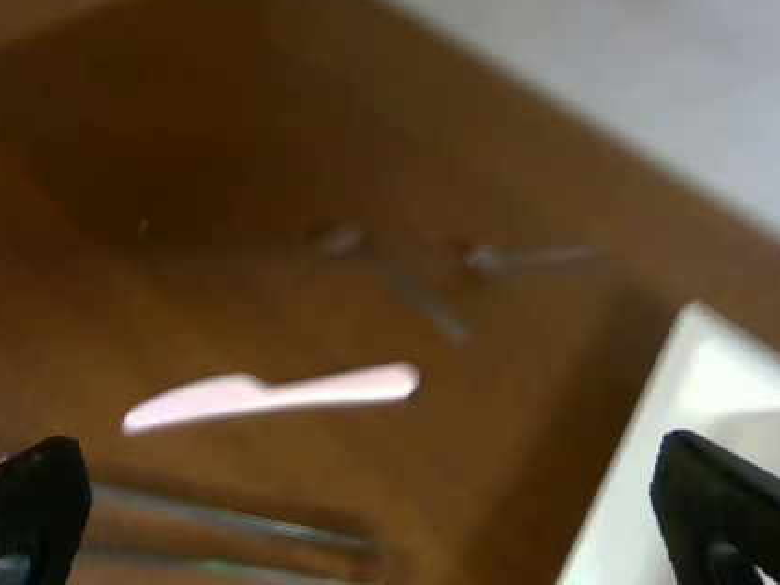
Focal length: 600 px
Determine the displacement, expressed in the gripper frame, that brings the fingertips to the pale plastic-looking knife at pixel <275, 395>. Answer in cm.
Move 6.2 cm to the left, 16.6 cm down and 22.0 cm forward.
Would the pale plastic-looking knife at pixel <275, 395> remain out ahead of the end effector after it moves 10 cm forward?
Yes.
